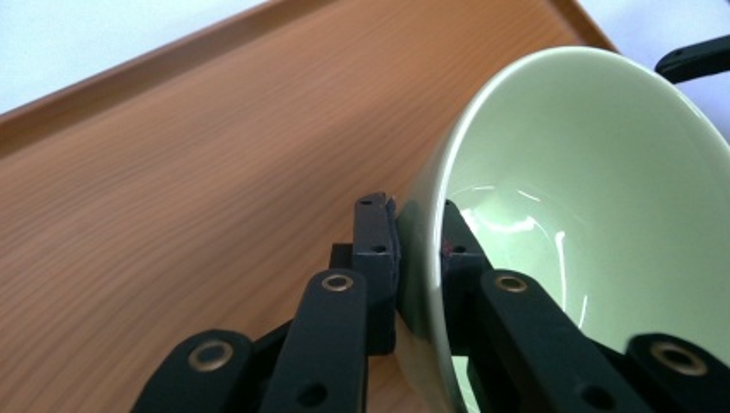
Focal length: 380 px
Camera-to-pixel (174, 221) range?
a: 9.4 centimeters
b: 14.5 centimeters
b
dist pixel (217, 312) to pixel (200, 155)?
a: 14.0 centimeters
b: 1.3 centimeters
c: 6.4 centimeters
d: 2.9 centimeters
c
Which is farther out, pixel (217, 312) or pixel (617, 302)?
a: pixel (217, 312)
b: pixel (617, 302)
b
